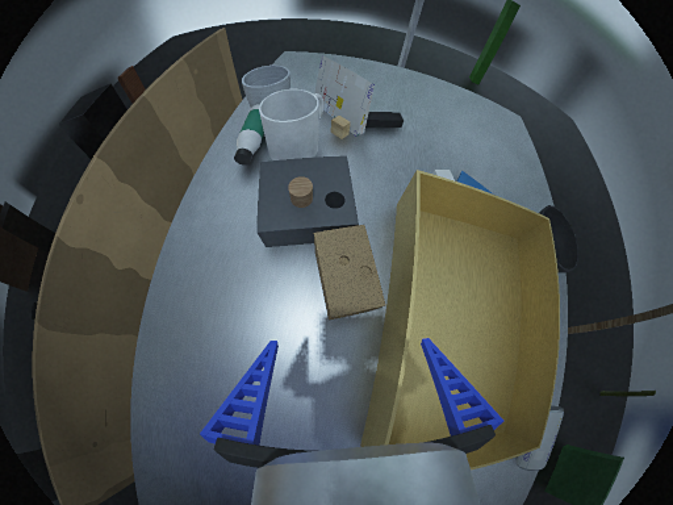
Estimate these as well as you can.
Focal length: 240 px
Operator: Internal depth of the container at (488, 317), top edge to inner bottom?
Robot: About 9 centimeters.
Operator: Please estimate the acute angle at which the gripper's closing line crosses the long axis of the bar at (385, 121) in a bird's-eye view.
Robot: About 10 degrees.
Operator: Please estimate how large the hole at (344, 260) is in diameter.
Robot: About 1 centimeter.
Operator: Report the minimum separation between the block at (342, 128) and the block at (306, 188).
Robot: About 9 centimeters.
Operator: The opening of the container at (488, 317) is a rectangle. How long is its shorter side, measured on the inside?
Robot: About 26 centimeters.
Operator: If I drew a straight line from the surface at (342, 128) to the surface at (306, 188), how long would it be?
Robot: About 19 centimeters.
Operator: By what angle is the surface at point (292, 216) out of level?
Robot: About 0 degrees.
